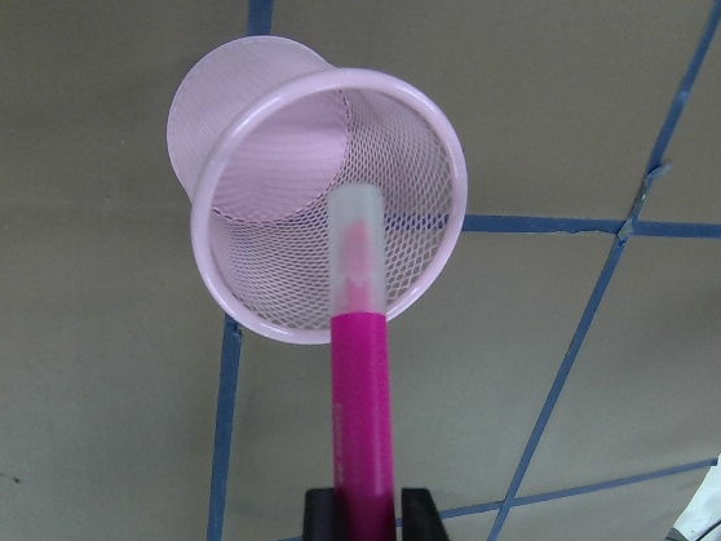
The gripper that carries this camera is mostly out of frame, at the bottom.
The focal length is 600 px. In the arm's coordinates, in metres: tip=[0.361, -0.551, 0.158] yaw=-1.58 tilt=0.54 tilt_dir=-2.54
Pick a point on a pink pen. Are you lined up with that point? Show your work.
Pink pen: at (363, 429)
Spot straight below the gripper: (368, 526)
Offset right in the picture ≈ 0.002 m
Offset up in the picture ≈ 0.027 m
Picture right, in the arm's axes = (cos(yaw), sin(yaw)) = (cos(-1.58), sin(-1.58)) = (-0.009, -1.000)
Picture up, in the arm's axes = (-sin(yaw), cos(yaw)) = (1.000, -0.009)
Move = offset right · picture right + offset up · picture up = 0.002 · (-0.009, -1.000) + 0.027 · (1.000, -0.009) = (0.027, -0.002) m
New position = tip + move = (0.361, -0.551) + (0.027, -0.002) = (0.388, -0.553) m
Distance to move = √(0.027² + (-0.002)²) = 0.027 m
Lined up (within 0.02 m)? 0.027 ≥ 0.02, so no
